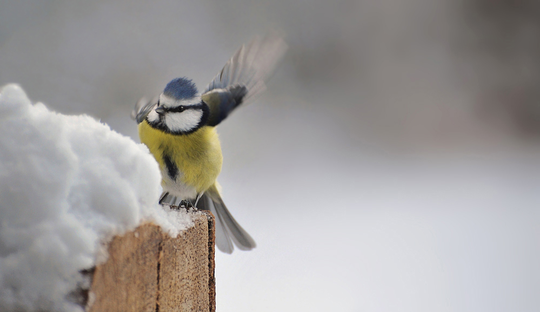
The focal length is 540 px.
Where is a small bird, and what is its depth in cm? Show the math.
Position in the image: (198, 133)
Endpoints: (183, 204), (256, 38)
Size in pixels = √((256 - 183)² + (204 - 38)²) = 181 px
Real size ≈ 9.6 cm
Depth = focal length × real size / size in pixels = 540 × 9.6 / 181 = 28.6 cm
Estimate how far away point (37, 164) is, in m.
0.16
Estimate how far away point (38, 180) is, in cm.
15.5
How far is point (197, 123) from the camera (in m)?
0.28
